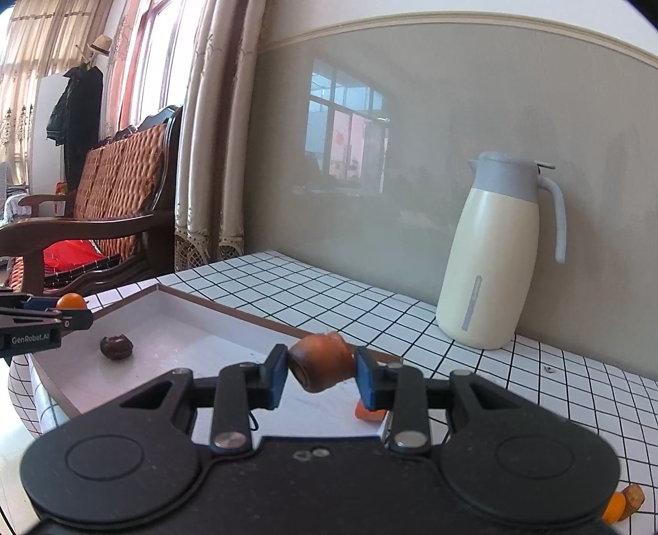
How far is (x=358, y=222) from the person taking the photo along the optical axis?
0.61 m

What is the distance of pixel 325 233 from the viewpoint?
66.6 cm

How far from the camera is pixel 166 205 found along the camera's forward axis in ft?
2.62

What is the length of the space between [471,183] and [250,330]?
419 mm

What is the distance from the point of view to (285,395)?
0.29m

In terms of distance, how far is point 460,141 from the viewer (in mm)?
455

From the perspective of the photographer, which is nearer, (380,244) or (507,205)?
(507,205)

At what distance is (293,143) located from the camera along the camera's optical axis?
0.67 metres

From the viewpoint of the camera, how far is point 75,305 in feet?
0.69

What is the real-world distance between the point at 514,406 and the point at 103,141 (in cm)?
224.1

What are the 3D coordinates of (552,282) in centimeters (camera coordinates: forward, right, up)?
(40.7, 38.3, -0.2)

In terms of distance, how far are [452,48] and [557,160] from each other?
275mm

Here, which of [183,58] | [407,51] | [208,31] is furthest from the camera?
[183,58]

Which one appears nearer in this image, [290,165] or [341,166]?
[341,166]

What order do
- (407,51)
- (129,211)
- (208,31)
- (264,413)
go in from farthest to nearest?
(129,211), (208,31), (407,51), (264,413)

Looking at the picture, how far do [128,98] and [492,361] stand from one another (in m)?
2.28

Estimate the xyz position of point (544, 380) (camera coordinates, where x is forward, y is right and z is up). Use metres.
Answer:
(0.324, 0.303, -0.136)

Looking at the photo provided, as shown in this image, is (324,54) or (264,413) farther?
(324,54)

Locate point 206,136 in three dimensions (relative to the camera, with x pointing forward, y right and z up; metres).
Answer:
(0.648, -0.282, 0.350)

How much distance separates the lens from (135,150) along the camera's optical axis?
0.92 meters

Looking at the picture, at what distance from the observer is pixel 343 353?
0.435ft

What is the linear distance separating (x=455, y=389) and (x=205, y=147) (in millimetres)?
751

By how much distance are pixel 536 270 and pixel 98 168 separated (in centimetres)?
195.8
